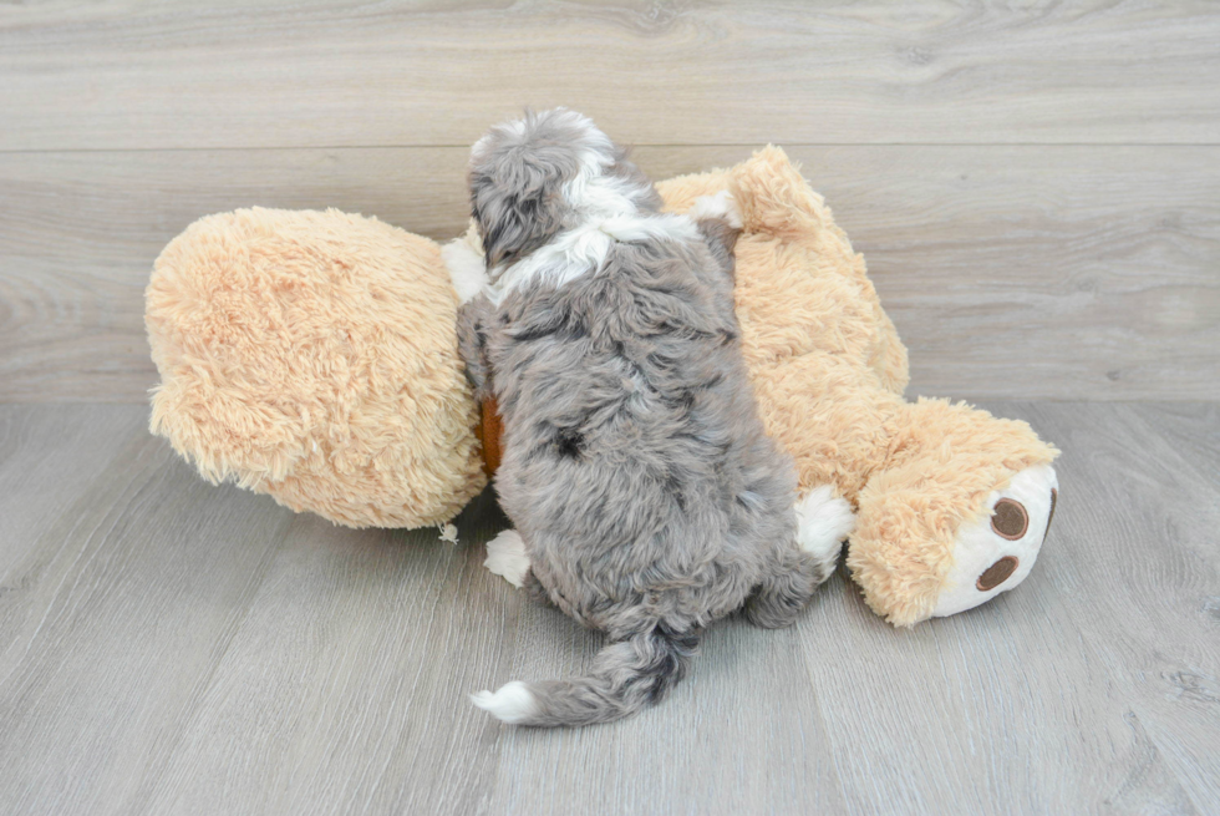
The direct distance between the gray and white puppy located at column 625, row 417 and the stuffed animal located at column 407, row 421 works out to 5.6 inches.
For pixel column 865, row 81 versus the gray and white puppy located at column 625, row 417, closer to the camera is the gray and white puppy located at column 625, row 417.
Of pixel column 1121, row 136 and the stuffed animal located at column 407, row 421, the camera is closer to the stuffed animal located at column 407, row 421.
